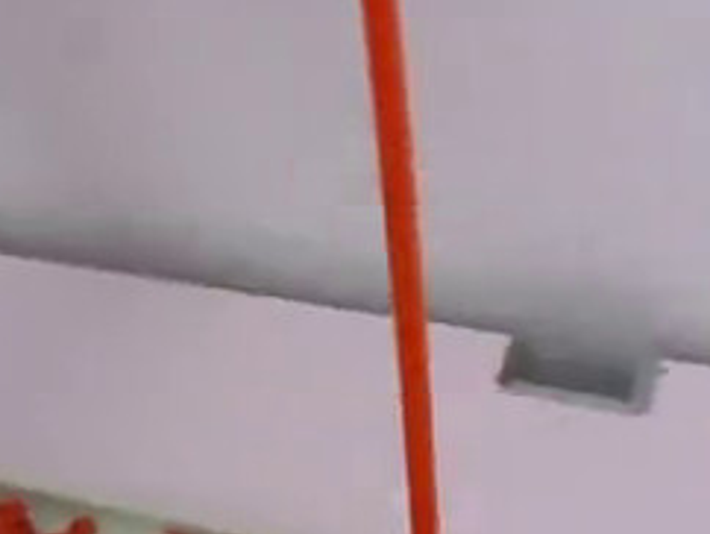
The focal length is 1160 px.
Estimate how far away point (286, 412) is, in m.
0.494
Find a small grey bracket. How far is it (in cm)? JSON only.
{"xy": [561, 374], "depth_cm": 49.8}
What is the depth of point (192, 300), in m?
0.545
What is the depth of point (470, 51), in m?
0.432
